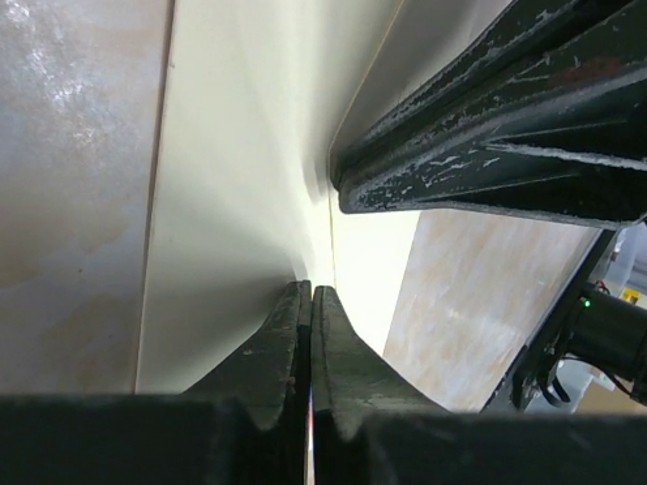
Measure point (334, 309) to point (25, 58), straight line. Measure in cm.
That's roughly 7.4 cm.
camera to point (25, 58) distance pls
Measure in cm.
Estimated at 7.5 cm.
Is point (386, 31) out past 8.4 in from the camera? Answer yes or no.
No.
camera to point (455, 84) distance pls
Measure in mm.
The depth is 122 mm.
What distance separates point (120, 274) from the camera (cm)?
Depth: 10.3 cm.
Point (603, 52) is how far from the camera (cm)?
Roughly 10.6 cm.
